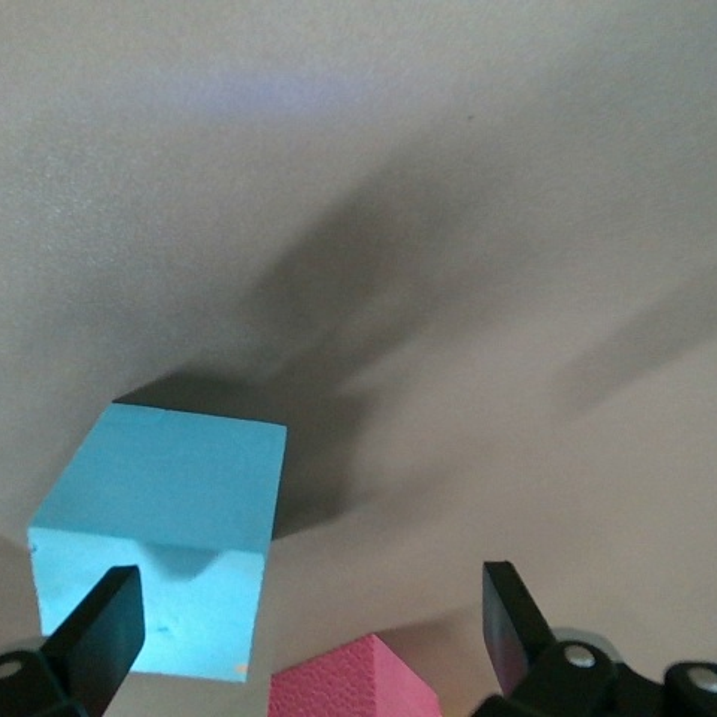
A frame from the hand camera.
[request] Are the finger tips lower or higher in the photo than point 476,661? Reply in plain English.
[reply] In the photo, the finger tips appear higher than point 476,661.
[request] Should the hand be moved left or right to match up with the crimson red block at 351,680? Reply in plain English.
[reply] To bring the tool in line with the crimson red block at 351,680, nudge it right.
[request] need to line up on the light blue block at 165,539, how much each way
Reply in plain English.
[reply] Relative to where the gripper currently aims, the light blue block at 165,539 lies 39 millimeters to the left and 13 millimeters up.
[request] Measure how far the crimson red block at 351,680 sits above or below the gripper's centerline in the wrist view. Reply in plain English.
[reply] In the end effector frame, the vertical misalignment between the approach axis and the crimson red block at 351,680 is 88 millimeters down.
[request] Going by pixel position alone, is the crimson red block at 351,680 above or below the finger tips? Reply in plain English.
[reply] In the 2D image, the crimson red block at 351,680 is below the finger tips.
